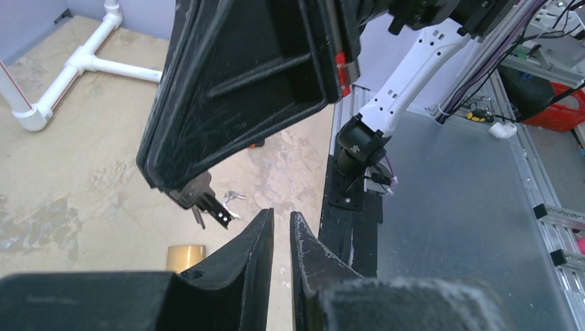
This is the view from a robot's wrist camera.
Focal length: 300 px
### Let me know the depth of the key at (206,205). I need it in cm.
12.2 centimeters

### Tell me the distance between the camera and pixel (77,104). I need it in cm.
59.8 centimeters

### For this image, determine the depth of pixel (519,247). I need it in cm.
62.8 centimeters

### Can you tell how far pixel (182,40) is from the camera? I need it in cm.
10.9 centimeters

### How much more remote from the camera is pixel (491,89) than pixel (430,72)? I need it in cm.
50.1 centimeters

### Measure pixel (491,89) to the key at (206,205), straight line. I need it in cm.
110.3 centimeters

### Give the depth of pixel (156,198) relative to the camera. I need it in cm.
52.1 centimeters

